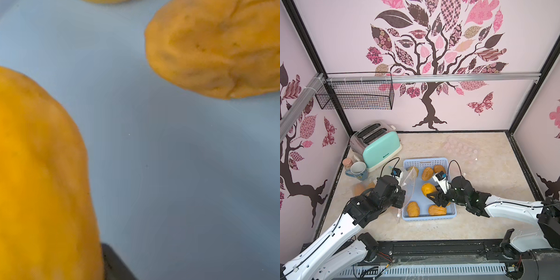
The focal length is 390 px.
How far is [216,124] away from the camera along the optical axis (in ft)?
0.755

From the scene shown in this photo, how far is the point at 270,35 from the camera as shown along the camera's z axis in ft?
0.666

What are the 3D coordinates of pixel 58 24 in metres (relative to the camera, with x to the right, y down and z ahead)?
(-0.048, -0.068, 0.249)

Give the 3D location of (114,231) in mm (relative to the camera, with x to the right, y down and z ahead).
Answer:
(-14, 40, 210)

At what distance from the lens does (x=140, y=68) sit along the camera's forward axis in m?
0.240

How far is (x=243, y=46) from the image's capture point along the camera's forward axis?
202mm

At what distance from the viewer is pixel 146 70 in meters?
0.240

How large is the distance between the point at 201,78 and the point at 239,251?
0.070 m

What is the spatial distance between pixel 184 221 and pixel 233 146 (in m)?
0.042

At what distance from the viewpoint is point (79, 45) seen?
0.804 feet

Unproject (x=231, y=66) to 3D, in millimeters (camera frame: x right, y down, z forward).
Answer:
(38, -32, 204)

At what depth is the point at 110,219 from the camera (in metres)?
0.212

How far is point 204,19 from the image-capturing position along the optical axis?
0.198 m

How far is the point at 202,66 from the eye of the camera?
0.666ft
